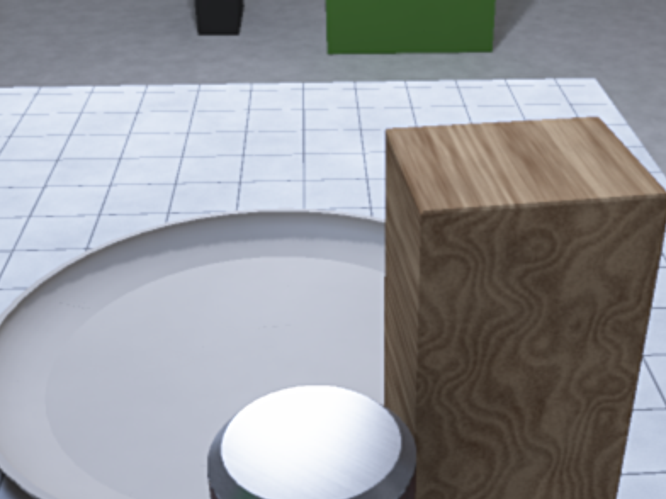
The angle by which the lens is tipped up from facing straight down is 60 deg.
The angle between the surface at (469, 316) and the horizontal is 90 deg.
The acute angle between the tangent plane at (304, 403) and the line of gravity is 90 deg.
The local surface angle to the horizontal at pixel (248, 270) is 0 deg.
